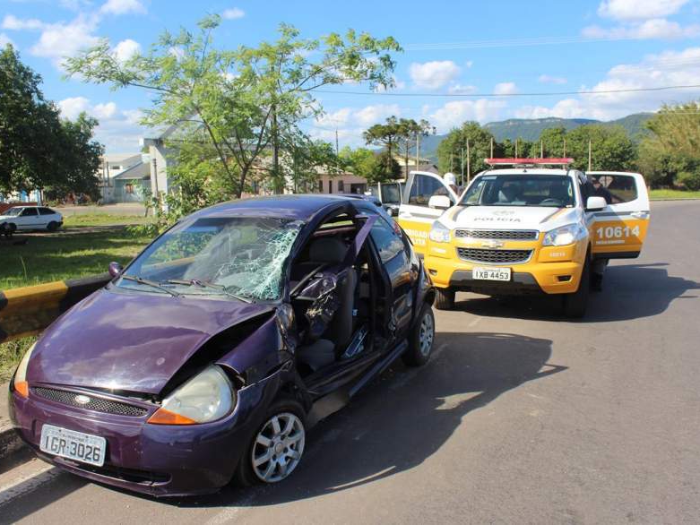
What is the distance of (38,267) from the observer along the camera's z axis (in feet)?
50.6

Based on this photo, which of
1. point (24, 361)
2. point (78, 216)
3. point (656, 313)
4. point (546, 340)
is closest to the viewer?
point (24, 361)

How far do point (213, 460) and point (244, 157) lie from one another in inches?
370

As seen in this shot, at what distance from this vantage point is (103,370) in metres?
3.14

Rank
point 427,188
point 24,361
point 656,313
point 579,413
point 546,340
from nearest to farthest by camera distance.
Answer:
1. point 24,361
2. point 579,413
3. point 546,340
4. point 656,313
5. point 427,188

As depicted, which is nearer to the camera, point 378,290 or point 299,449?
point 299,449

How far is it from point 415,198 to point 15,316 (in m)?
6.62

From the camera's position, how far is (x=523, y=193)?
870cm

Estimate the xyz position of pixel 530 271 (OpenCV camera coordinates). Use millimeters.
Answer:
(2190, 103, 7259)

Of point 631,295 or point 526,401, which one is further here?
point 631,295

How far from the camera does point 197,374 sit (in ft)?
10.4

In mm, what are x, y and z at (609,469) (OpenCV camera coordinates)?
(1591, 1270, 3649)

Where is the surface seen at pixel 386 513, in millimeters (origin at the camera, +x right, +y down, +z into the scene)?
(194, 1328, 3167)

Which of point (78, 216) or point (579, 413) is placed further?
point (78, 216)

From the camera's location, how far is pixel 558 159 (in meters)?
10.6

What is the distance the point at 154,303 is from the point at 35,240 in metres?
28.2

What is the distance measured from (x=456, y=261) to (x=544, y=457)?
4126 mm

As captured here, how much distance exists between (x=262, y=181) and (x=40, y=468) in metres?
8.93

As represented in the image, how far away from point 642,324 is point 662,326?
9.1 inches

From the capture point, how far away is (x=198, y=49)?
11.4 m

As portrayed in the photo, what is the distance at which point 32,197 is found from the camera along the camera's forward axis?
7885cm

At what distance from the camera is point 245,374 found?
10.5ft

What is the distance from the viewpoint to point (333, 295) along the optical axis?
13.9 ft
